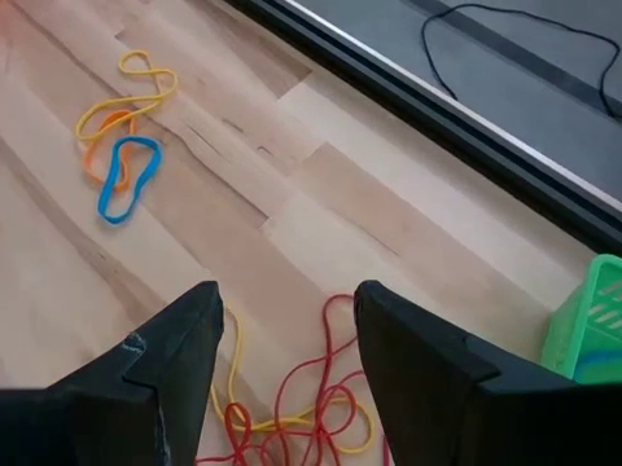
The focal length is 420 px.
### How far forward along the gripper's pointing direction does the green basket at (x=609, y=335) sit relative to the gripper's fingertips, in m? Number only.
0.109

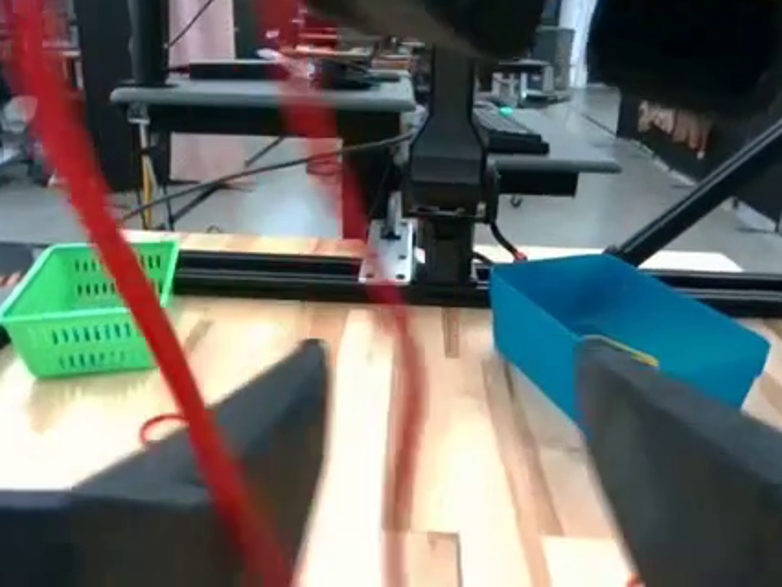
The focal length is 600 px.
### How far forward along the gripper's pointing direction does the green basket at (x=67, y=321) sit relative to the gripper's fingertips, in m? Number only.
0.282

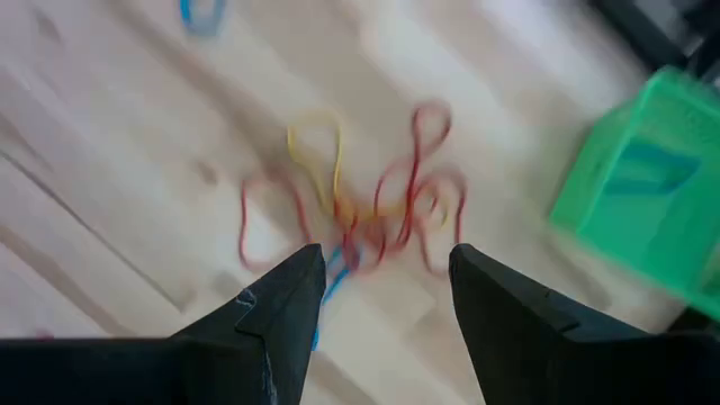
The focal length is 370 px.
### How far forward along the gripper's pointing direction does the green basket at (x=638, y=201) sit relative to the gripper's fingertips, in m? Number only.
0.158

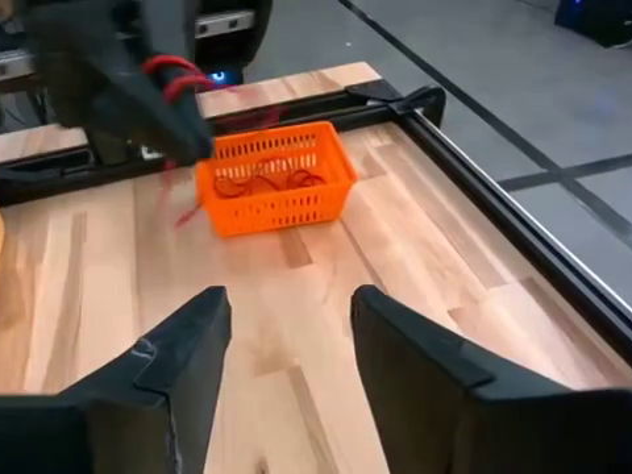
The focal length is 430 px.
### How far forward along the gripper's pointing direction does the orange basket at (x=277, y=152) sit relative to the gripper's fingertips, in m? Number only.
0.397

